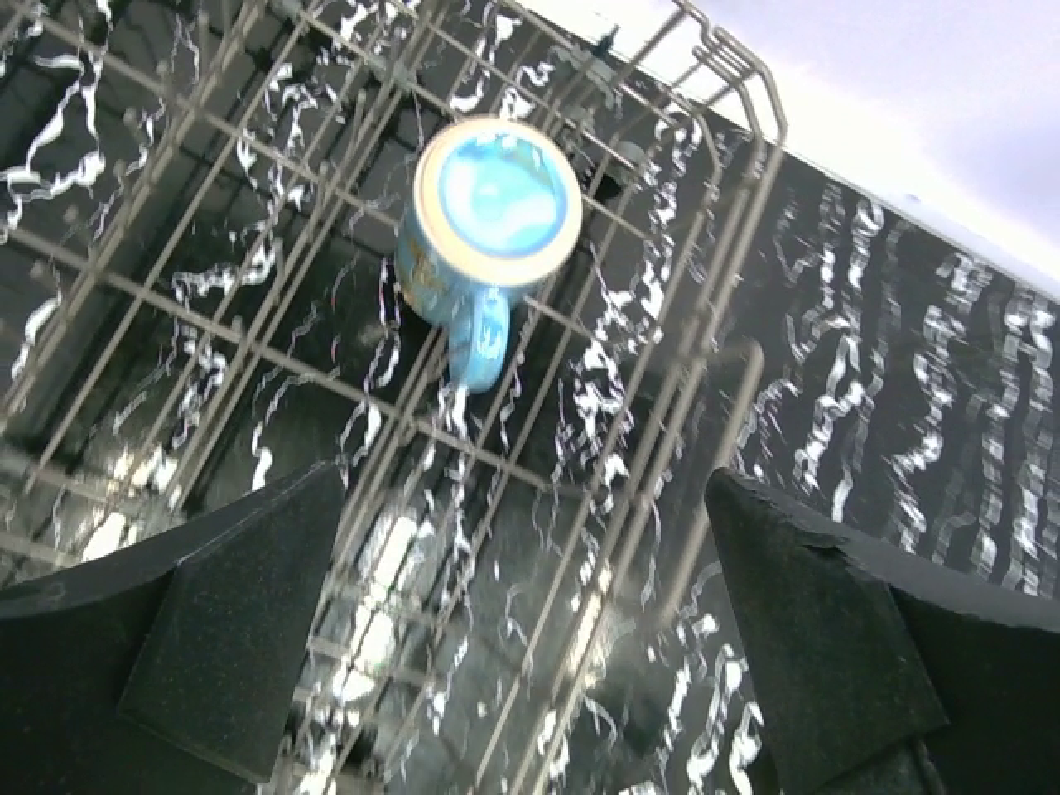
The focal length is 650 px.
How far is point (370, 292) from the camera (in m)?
0.436
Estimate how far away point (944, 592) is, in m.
0.081
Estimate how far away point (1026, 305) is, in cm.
67.8
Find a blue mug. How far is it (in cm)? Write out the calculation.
Pixel: (491, 224)
Edges: (409, 205), (541, 282)
Apparent size = √((541 - 409)² + (282 - 205)²) = 153 px
Physical size ≈ 7.1 cm
Distance = focal length × physical size / apparent size = 650 × 7.1 / 153 = 30.2 cm
